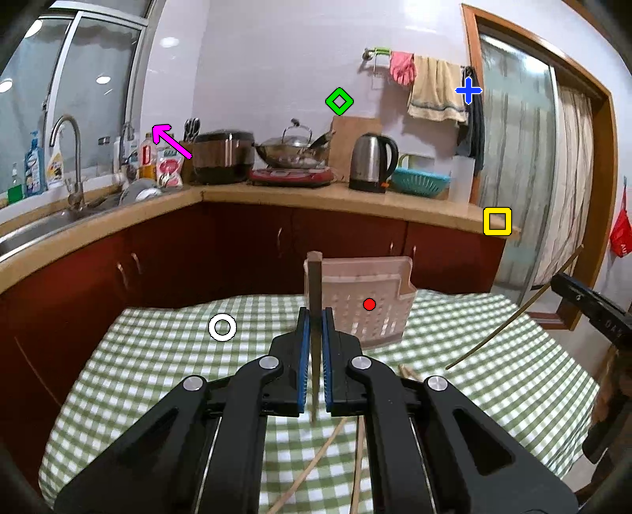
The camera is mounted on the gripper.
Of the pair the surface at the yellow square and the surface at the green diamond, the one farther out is the surface at the green diamond.
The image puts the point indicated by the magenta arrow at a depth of 101.1 cm.
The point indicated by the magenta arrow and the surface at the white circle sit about 126.7 cm from each other.
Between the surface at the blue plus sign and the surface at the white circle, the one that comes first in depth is the surface at the white circle.
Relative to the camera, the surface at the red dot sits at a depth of 35.3 cm.
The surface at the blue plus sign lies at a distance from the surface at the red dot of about 120.8 cm.
